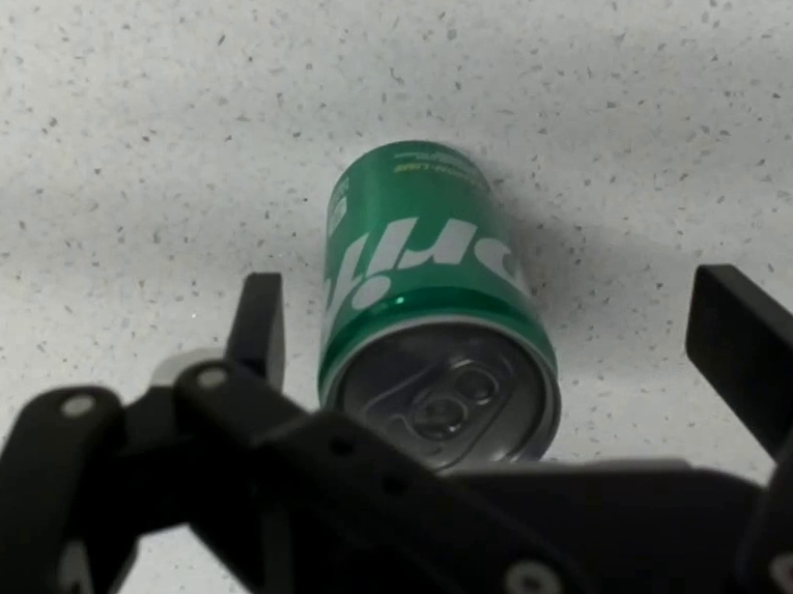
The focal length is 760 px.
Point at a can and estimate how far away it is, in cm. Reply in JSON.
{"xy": [435, 364], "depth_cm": 16.6}
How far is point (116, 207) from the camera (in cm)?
26.6
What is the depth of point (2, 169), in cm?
26.1
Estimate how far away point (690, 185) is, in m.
0.260
